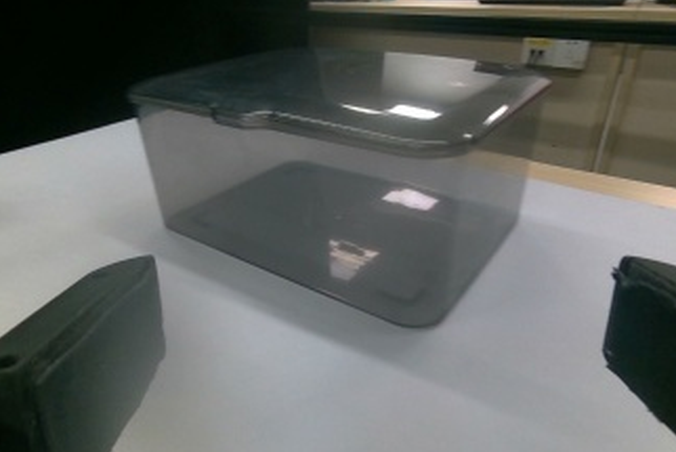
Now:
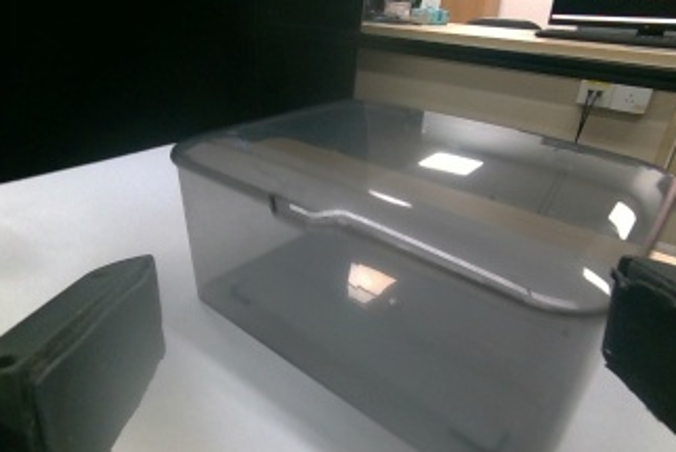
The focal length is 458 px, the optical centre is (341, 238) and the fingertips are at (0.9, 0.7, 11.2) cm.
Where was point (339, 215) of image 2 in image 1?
[266, 113]
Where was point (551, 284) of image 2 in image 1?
[430, 134]
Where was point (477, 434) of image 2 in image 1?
[400, 290]
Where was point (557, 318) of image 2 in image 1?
[431, 156]
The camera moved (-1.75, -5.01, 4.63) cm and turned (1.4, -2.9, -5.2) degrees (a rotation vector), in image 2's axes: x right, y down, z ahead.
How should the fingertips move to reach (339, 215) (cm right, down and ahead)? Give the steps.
In image 1: (266, 113)
Lens distortion: small
With the camera's turn undone = (266, 113) rotated by (-1.4, 2.9, 5.2) degrees = (301, 121)
Parallax in y = 121 − 215 = -94 px
Pixels from centre = 121 − 238 = -117 px
Depth = (focal length × move down − pixels from centre × move ahead) ÷ parallax = (458 × (-5.01) − (-117) × 4.63) ÷ (-94) = (-2294.58 − (-541.71)) ÷ (-94) = -1752.87 ÷ (-94) = 18.6 cm
Right of the camera = (x − centre x) × depth ÷ focal length = (339 − 341) × 18.6 ÷ 458 = -0.1 cm
Down from the camera = (y − centre y) × depth ÷ focal length = (215 − 238) × 18.6 ÷ 458 = -0.9 cm
From the fingertips = (right, down, depth) − fingertips = (-0.1, -0.9, 18.6) − (0.9, 0.7, 11.2) = (-1.0, -1.6, 7.4) cm
Is that point where the fingertips would close? no
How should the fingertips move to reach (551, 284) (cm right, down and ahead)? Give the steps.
In image 1: (430, 134)
Lens distortion: small
With the camera's turn undone = (430, 134) rotated by (-1.4, 2.9, 5.2) degrees = (462, 154)
Parallax in y = 154 − 284 = -130 px
Pixels from centre = 154 − 238 = -84 px
Depth = (focal length × move down − pixels from centre × move ahead) ÷ parallax = (458 × (-5.01) − (-84) × 4.63) ÷ (-130) = (-2294.58 − (-388.92)) ÷ (-130) = -1905.66 ÷ (-130) = 14.7 cm
Right of the camera = (x − centre x) × depth ÷ focal length = (551 − 341) × 14.7 ÷ 458 = 6.7 cm
Down from the camera = (y − centre y) × depth ÷ focal length = (284 − 238) × 14.7 ÷ 458 = 1.5 cm
From the fingertips = (right, down, depth) − fingertips = (6.7, 1.5, 14.7) − (0.9, 0.7, 11.2) = (5.8, 0.8, 3.5) cm
Is that point where the fingertips would close? no
